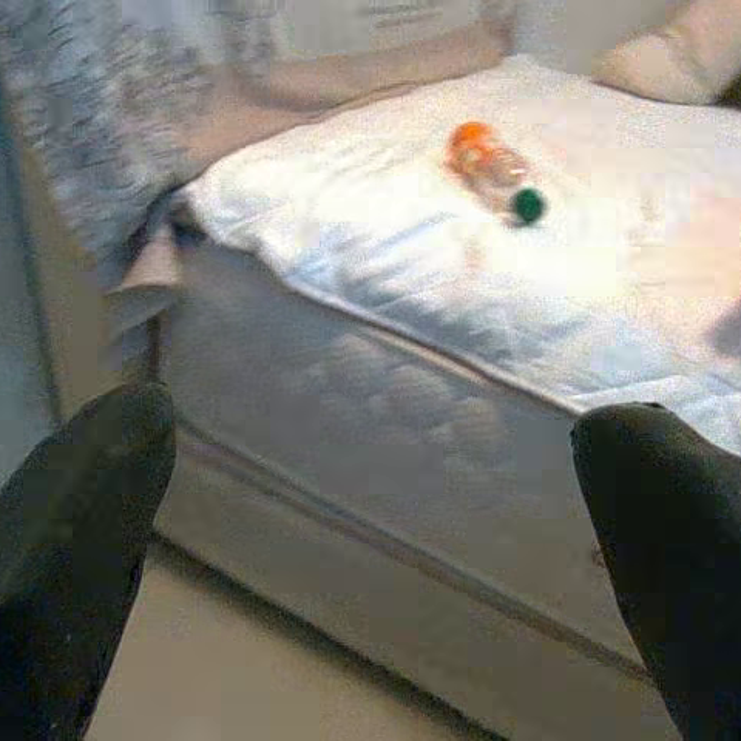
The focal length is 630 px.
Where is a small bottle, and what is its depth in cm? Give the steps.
Location: (493, 169)
Endpoints: (479, 193), (518, 153)
Span in pixels = sqrt((518 - 479)**2 + (193 - 153)**2) = 56 px
Real span ~ 5.8 cm
Distance = focal length * real span / span in pixels = 630 * 5.8 / 56 = 65.2 cm
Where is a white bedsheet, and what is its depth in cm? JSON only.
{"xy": [625, 300], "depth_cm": 54.9}
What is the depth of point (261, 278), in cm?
63.3
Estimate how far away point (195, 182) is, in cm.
66.3
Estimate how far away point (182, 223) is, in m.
0.67
